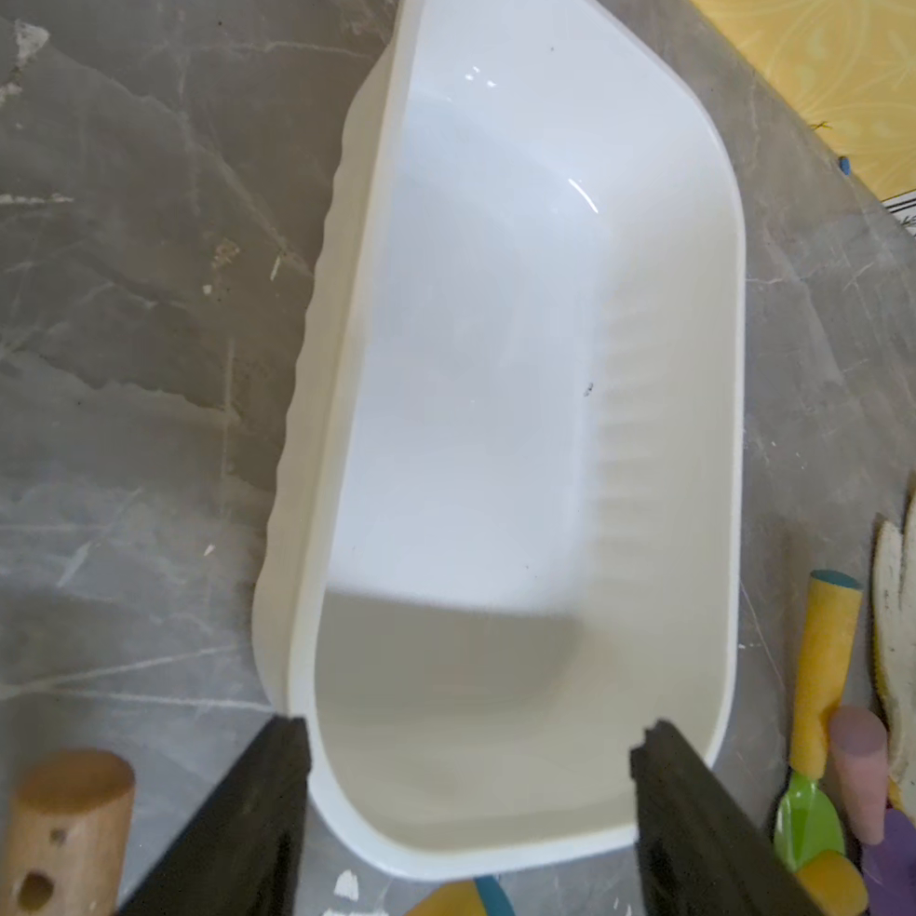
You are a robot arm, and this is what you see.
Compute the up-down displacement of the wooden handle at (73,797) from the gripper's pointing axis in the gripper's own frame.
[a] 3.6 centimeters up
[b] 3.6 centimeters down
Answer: b
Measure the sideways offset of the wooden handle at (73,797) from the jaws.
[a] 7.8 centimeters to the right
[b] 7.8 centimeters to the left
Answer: b
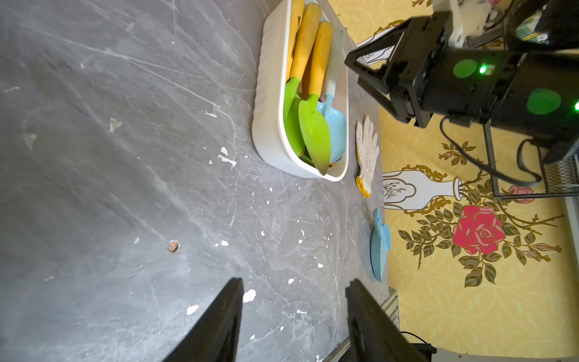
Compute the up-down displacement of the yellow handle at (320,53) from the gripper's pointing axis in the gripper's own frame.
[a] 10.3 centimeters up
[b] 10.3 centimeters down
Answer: a
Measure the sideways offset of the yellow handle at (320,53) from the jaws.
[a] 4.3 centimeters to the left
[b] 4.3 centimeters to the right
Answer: b
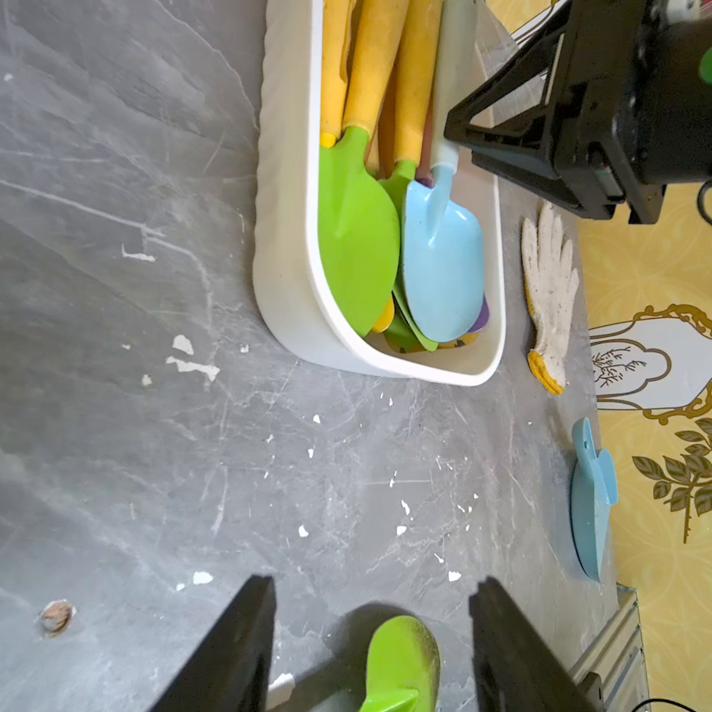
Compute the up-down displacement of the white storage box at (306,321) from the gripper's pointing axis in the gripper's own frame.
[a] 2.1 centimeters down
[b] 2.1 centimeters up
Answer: b
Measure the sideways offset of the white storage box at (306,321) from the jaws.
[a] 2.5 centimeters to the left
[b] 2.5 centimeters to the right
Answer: a
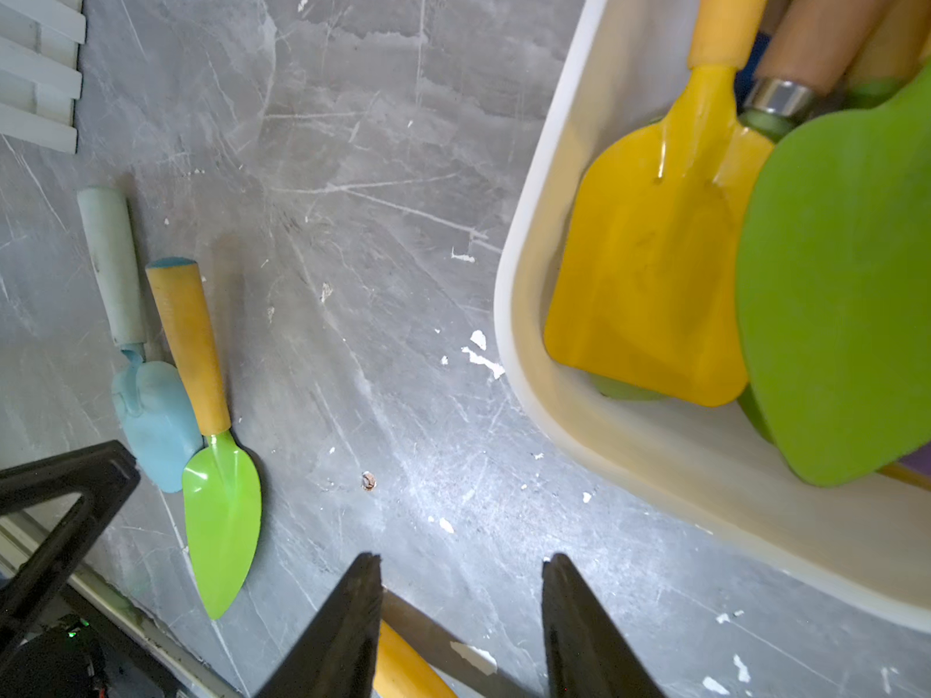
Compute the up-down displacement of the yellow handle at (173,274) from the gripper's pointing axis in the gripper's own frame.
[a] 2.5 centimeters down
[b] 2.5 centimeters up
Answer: b
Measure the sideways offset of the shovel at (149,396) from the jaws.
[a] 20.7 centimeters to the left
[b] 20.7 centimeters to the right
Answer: a
